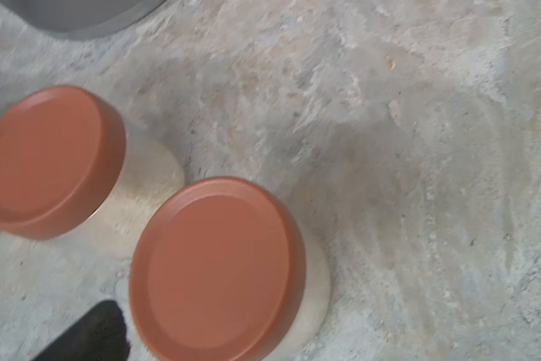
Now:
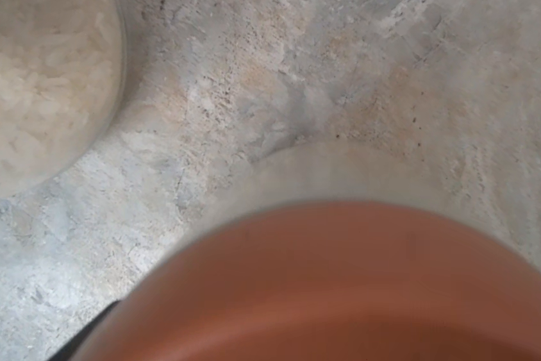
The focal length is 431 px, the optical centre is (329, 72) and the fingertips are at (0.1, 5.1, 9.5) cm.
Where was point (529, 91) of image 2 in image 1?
[363, 177]
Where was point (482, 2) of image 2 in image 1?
[337, 142]
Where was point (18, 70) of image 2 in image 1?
[143, 199]
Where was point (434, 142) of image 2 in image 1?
[322, 209]
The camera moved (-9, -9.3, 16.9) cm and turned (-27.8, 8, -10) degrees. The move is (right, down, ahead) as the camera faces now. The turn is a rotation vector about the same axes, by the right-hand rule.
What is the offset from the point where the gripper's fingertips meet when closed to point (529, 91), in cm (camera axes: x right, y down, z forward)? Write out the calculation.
In image 1: (363, 177)
Lens distortion: small
Corrected for the turn = (363, 177) rotated by (27.8, -8, 10) degrees = (302, -37)
Parallax in x = 302 - 529 = -227 px
Pixels from centre = 302 - 329 = -27 px
Depth = (focal length * move right - pixels from centre * move ahead) / parallax = (431 * (-9) - (-27) * 16.9) / (-227) = (-3879 - (-456.3)) / (-227) = -3422.7 / (-227) = 15.1 cm
Right of the camera = (x - centre x) * depth / focal length = (529 - 329) * 15.1 / 431 = 7.0 cm
Down from the camera = (y - centre y) * depth / focal length = (91 - 72) * 15.1 / 431 = 0.7 cm
From the fingertips = (right, down, depth) - fingertips = (7.0, 0.7, 15.1) - (0.1, 5.1, 9.5) = (6.9, -4.4, 5.6) cm
Would the fingertips close on that exact spot? no
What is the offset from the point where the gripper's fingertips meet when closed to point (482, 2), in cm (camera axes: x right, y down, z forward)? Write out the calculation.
In image 1: (337, 142)
Lens distortion: small
Corrected for the turn = (337, 142) rotated by (27.8, -8, 10) degrees = (281, -78)
Parallax in x = 281 - 482 = -201 px
Pixels from centre = 281 - 329 = -48 px
Depth = (focal length * move right - pixels from centre * move ahead) / parallax = (431 * (-9) - (-48) * 16.9) / (-201) = (-3879 - (-811.2)) / (-201) = -3067.8 / (-201) = 15.3 cm
Right of the camera: about 5.5 cm
Down from the camera: about -2.3 cm
From the fingertips = (right, down, depth) - fingertips = (5.5, -2.3, 15.3) - (0.1, 5.1, 9.5) = (5.4, -7.4, 5.8) cm
Would the fingertips close on that exact spot? no
